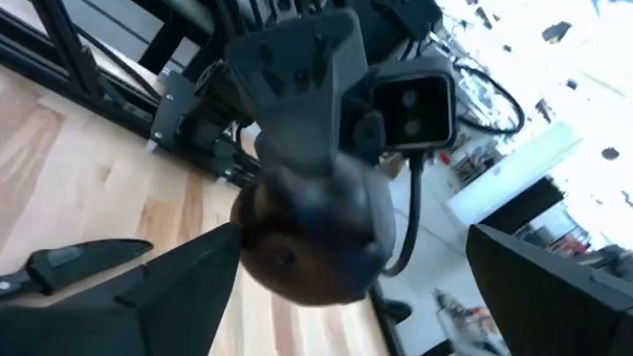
Measured from the camera, the surface at (x=297, y=73) is 13.5 cm away.
The estimated distance from the surface at (x=457, y=226) to the surface at (x=585, y=162) is 188.4 cm.
Between the surface at (x=297, y=73) and the surface at (x=134, y=191), the distance is 31.9 cm.
